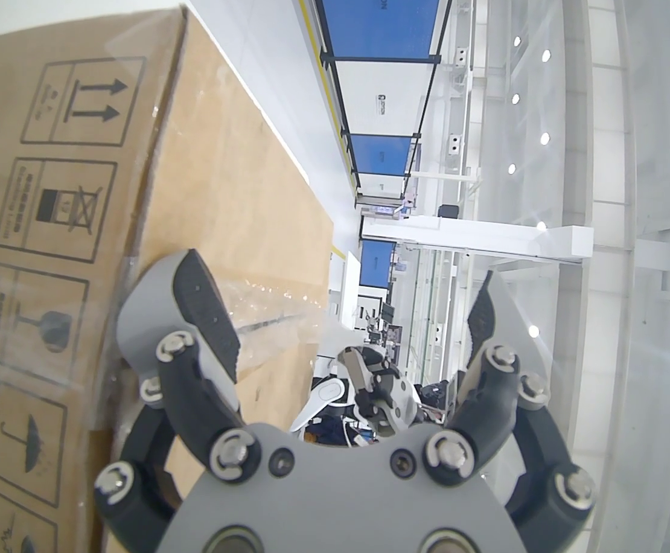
Relative to the camera, pixel 233,28 sits at a depth of 133.0 cm.
Pixel 585,443 appears at a camera distance of 424.3 cm.
From the viewpoint of this photo, pixel 32,166 is 9.4 cm away.
The distance between the lens and pixel 203,219 is 12.0 cm.
Measured from the camera, pixel 42,217 is 9.2 cm away.
Pixel 262,214 is at a depth of 17.1 cm.
The depth of pixel 583,416 is 427.1 cm.
